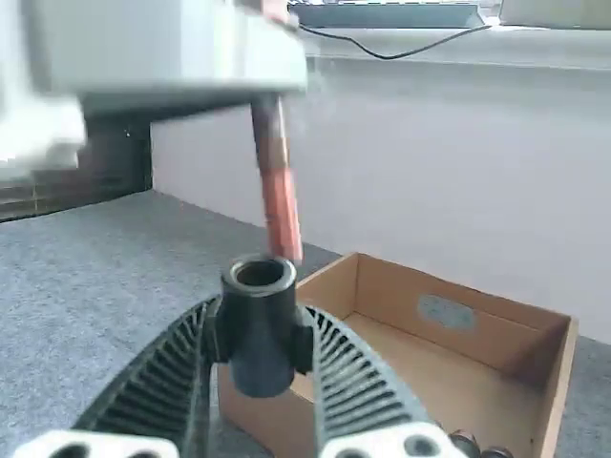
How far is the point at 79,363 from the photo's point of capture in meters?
0.34

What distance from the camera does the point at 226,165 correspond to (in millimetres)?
642

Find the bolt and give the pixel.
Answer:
(277,197)

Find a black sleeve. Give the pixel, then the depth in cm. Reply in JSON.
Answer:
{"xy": [259, 325], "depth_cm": 10.6}

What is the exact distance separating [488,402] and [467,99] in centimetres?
27.5

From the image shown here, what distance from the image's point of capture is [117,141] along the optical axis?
0.71 meters

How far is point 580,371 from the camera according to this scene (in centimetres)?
36.8

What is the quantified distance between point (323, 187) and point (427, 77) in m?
0.18

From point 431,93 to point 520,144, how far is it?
100 millimetres

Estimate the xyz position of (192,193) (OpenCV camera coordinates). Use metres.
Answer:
(-0.171, -0.044, 0.700)

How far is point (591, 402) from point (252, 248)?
379 mm

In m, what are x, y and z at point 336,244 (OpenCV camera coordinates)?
(0.048, 0.031, 0.559)

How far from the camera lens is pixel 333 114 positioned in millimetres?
519

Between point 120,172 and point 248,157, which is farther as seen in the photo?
point 120,172

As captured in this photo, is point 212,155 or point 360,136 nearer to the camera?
point 360,136

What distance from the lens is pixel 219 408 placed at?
11.72 inches

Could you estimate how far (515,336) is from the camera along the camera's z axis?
34.2 centimetres

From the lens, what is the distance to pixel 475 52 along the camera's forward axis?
40.1 centimetres
